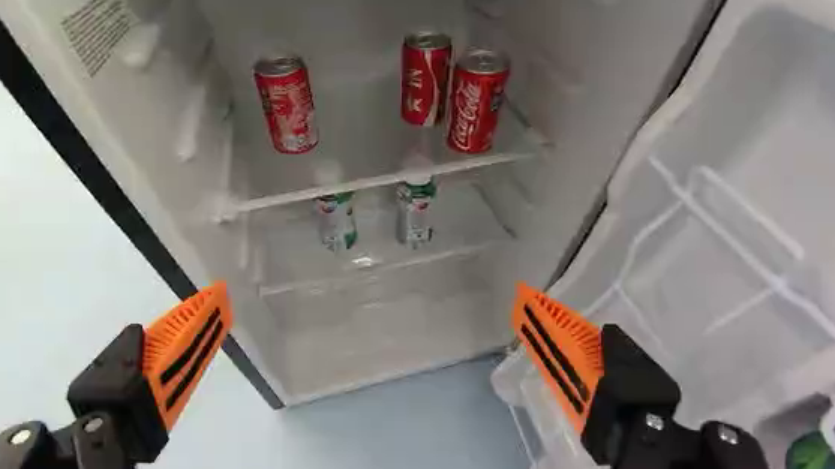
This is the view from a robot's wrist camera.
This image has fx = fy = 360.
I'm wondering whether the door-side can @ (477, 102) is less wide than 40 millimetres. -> No
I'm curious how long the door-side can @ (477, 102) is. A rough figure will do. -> About 109 millimetres
